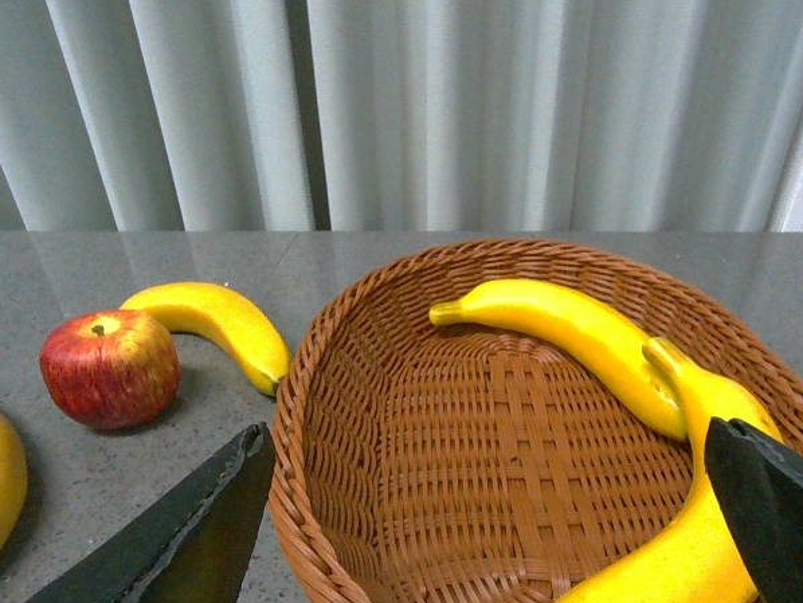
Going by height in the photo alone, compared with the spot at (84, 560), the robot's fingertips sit higher.
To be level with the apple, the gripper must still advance 7 in.
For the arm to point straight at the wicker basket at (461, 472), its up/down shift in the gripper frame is 6 in down.
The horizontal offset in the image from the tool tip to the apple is 8 in to the left.
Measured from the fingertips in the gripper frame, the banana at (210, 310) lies 7 in to the left, 5 in down and 11 in forward.
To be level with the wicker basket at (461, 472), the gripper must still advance 5 in.
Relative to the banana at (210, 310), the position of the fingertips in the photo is lower.
